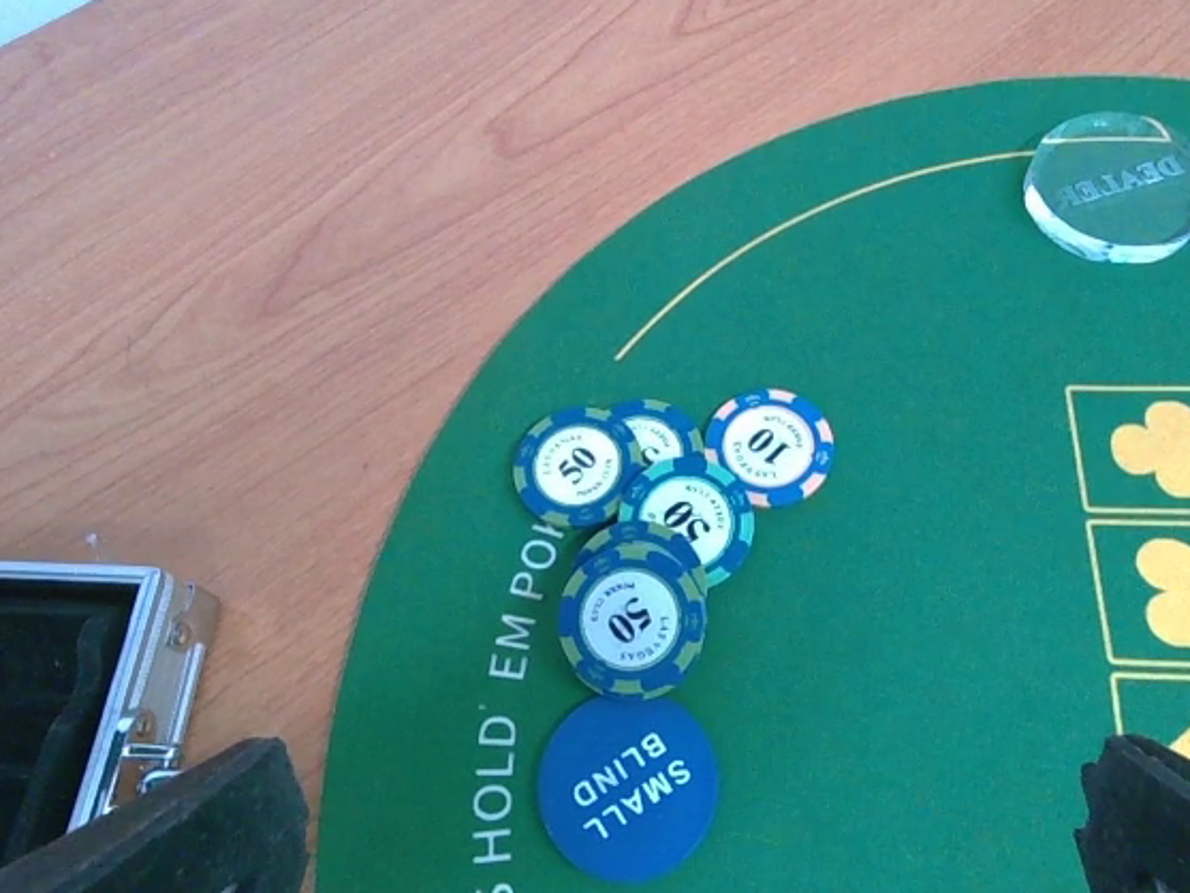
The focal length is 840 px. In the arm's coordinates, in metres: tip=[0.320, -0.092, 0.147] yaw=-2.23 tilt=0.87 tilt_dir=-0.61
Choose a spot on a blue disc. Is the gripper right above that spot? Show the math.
Blue disc: pixel (629, 782)
Spot straight below the gripper: (717, 836)
Error right in the image ≈ -0.023 m
Error up in the image ≈ 0.014 m
Image right, in the arm's axes = (cos(yaw), sin(yaw)) = (cos(-2.23), sin(-2.23)) = (-0.612, -0.790)
Image up, in the arm's axes = (-sin(yaw), cos(yaw)) = (0.790, -0.612)
Move = error right × image right + error up × image up = -0.023 × (-0.612, -0.790) + 0.014 × (0.790, -0.612) = (0.025, 0.010) m
Target = tip + move = (0.320, -0.092) + (0.025, 0.010) = (0.345, -0.082) m
Distance to move = √(0.025² + 0.010²) = 0.027 m
Lined up (within 0.02 m)? 0.027 ≥ 0.02, so no
